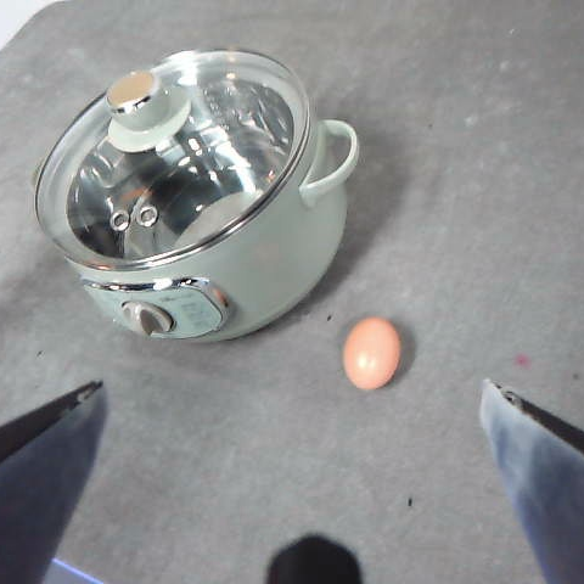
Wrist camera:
Operator: is there an egg here
(yes/no)
Robot: Yes
Operator: How far away does the yellowish fruit sit from the point where this was shot? It may not be in the frame, in which case answer None.
Robot: None
